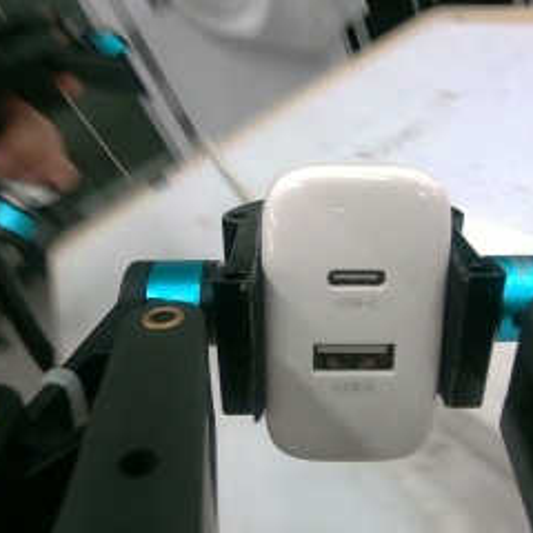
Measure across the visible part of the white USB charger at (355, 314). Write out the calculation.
True size ≈ 3.4 cm
Edge pixels: (267, 314), (443, 314)
Size in pixels = 443 − 267 = 176 px
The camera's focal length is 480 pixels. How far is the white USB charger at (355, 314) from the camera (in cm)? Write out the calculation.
Depth = focal length × true size / size in pixels = 480 × 3.4 / 176 = 9.3 cm
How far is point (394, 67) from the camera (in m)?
0.497
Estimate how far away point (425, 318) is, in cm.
9.2
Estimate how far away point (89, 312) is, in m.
0.369
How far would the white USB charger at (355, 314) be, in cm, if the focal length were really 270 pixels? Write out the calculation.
Depth = focal length × true size / size in pixels = 270 × 3.4 / 176 = 5.2 cm
